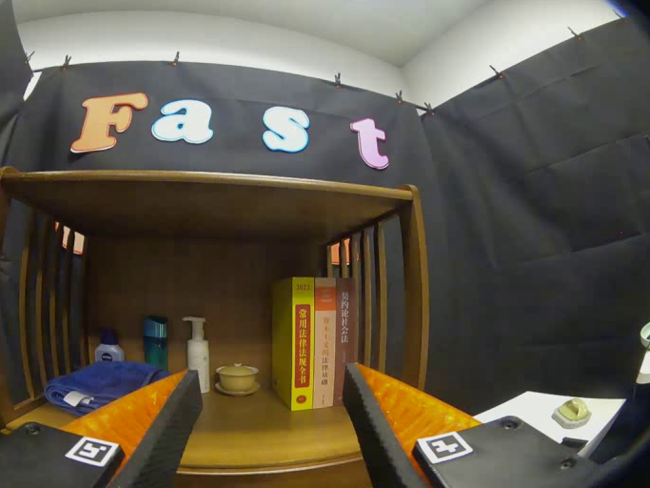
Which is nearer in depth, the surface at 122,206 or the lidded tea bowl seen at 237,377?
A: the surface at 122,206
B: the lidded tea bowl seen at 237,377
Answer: A
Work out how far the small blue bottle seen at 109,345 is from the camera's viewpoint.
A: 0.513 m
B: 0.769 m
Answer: A
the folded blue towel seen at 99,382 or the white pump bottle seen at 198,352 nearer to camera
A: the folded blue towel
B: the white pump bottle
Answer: A
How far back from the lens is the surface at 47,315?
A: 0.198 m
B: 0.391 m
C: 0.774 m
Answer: B
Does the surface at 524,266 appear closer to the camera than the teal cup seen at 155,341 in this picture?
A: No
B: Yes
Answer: A
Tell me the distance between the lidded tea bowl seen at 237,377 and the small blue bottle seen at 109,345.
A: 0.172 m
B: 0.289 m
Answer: B
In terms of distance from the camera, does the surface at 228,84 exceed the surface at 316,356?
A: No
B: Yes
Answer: B
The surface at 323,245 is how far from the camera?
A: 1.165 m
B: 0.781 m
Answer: B
